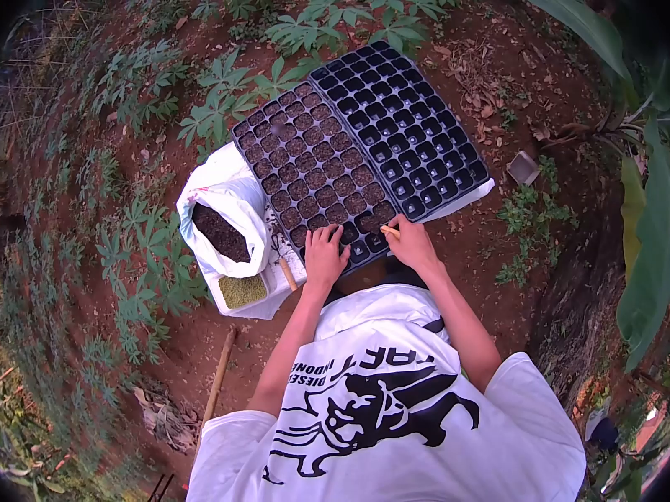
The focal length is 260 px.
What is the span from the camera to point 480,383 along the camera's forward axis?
0.350 m

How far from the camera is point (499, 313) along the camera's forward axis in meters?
1.479

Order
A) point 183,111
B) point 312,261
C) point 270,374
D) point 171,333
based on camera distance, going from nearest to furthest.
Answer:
1. point 270,374
2. point 312,261
3. point 183,111
4. point 171,333

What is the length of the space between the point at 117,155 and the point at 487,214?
2721 mm

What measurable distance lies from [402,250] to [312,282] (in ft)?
0.617

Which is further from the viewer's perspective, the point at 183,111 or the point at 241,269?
the point at 183,111

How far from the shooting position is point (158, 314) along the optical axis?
55.16 inches

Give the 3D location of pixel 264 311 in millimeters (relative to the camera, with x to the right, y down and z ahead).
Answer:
(-230, 197, 808)

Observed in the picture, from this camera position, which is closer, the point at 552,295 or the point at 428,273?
the point at 428,273

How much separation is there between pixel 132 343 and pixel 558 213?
7.429 feet

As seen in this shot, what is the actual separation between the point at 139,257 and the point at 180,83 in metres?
1.348

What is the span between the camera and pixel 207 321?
1560mm

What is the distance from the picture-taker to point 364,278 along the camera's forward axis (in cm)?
137.8

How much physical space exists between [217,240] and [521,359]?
687 mm

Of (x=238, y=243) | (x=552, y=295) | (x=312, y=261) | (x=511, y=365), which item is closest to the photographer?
(x=511, y=365)

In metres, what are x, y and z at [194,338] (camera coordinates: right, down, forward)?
(-1.000, 0.620, 1.567)

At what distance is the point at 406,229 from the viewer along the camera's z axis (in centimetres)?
47.5

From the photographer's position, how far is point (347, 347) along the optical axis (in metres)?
0.363

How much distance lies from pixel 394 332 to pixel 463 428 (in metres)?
0.195

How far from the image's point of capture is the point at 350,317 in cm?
45.2

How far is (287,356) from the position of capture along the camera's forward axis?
423 millimetres

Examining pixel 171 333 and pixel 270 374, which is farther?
pixel 171 333

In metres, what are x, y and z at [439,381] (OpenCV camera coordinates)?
(0.126, 0.155, 0.261)
